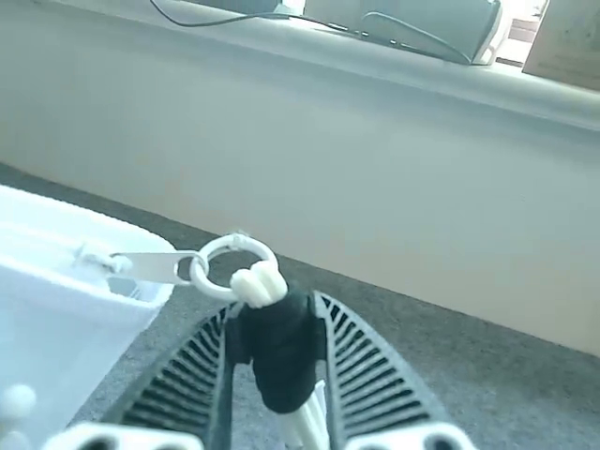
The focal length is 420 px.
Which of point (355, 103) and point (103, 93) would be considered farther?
point (103, 93)

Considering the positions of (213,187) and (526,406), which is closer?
(526,406)

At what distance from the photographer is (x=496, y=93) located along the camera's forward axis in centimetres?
41.4

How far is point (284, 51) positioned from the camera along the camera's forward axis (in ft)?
1.409

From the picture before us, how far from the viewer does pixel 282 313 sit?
115mm

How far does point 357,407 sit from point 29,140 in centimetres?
63.6

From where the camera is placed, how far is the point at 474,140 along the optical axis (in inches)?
17.12

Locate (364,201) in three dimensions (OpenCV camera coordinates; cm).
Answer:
(6.1, -2.8, 48.6)

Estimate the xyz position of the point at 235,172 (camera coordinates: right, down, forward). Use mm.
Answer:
(-91, -64, 511)

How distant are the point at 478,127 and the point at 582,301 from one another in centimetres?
23.6

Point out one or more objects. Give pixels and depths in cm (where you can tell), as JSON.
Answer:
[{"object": "pouch", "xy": [56, 310]}, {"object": "knob", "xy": [279, 352], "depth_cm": 11.6}]

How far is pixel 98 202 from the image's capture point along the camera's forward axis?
57.2 cm

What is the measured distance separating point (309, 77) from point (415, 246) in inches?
8.77

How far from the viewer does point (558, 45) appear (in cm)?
43.4

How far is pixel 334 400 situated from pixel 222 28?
0.425 meters

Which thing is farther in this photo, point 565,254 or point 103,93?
point 103,93

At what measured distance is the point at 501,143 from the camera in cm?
43.2

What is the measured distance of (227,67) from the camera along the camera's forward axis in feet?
1.518
